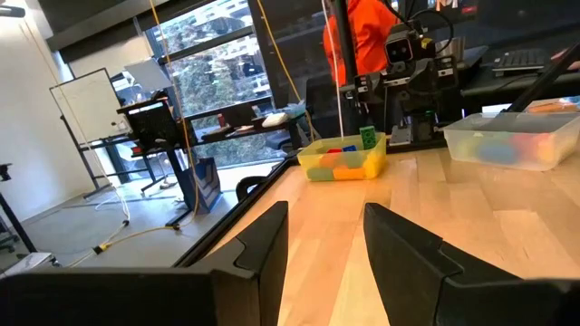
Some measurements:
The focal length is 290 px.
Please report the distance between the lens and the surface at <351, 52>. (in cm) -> 112.4 cm
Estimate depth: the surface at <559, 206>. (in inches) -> 14.9 in
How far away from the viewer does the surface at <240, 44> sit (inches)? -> 136.9 in
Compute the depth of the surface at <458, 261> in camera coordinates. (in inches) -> 2.5 in
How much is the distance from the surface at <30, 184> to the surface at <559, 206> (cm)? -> 521.6 cm
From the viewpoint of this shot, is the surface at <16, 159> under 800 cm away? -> Yep
